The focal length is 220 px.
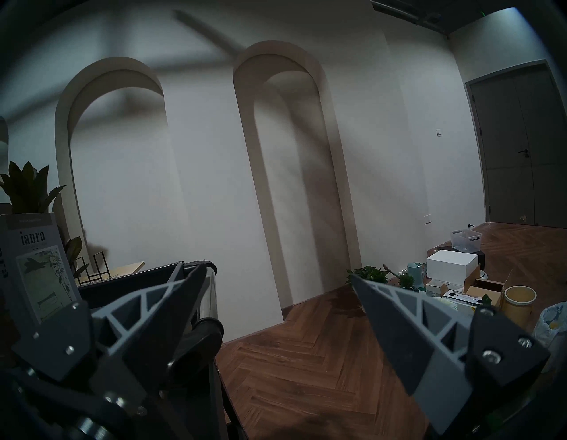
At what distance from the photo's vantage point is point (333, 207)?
1972mm

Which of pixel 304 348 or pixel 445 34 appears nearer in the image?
pixel 304 348

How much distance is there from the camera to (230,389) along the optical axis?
42.23 inches

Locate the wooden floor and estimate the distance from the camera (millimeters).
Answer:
(305, 354), 1260 millimeters

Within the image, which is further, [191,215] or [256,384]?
[191,215]

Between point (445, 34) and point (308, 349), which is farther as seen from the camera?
point (445, 34)

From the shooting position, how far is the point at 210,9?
4.520 ft

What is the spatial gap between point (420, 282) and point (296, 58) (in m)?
2.160

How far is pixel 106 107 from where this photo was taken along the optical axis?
1365 mm

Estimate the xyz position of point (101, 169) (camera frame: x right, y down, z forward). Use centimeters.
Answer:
(-129.8, -36.0, 138.5)

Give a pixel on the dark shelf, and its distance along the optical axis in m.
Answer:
(138, 283), 0.443 m

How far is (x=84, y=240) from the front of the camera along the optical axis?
1347 mm

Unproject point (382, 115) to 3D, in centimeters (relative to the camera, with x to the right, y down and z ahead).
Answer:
(94.9, -95.9, 188.4)

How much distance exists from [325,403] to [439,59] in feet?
13.698

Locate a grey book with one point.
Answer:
[37,261]

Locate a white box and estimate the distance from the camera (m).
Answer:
(450, 267), 1.283 m

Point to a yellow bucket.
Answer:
[519,303]

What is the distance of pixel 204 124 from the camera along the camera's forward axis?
1425 mm

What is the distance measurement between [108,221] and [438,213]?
11.164 feet

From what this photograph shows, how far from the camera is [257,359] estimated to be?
1284mm

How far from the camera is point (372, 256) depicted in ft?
6.177

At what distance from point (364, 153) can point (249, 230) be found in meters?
1.187
